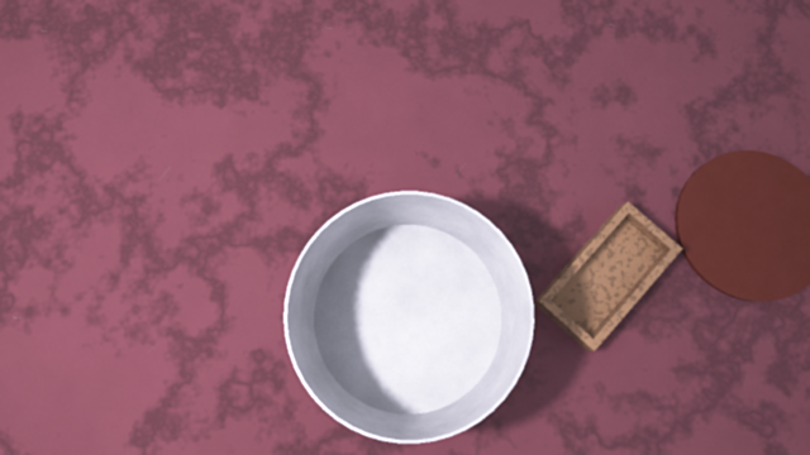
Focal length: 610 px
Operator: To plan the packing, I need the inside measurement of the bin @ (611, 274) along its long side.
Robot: approximately 7 cm
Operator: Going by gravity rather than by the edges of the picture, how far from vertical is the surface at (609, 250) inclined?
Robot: approximately 90°
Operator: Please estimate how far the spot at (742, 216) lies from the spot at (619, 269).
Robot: approximately 9 cm
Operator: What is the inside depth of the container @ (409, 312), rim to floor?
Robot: approximately 7 cm
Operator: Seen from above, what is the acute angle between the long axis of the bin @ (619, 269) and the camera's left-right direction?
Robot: approximately 47°
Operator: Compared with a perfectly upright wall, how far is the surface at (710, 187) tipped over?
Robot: approximately 90°
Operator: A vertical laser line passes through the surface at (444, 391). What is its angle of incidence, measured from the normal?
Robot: approximately 0°
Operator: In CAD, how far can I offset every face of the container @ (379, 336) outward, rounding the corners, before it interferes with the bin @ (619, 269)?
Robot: approximately 2 cm
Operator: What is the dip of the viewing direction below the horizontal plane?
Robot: approximately 80°
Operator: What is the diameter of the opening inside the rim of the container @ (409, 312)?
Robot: approximately 12 cm
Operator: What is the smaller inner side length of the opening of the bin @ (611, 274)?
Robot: approximately 3 cm
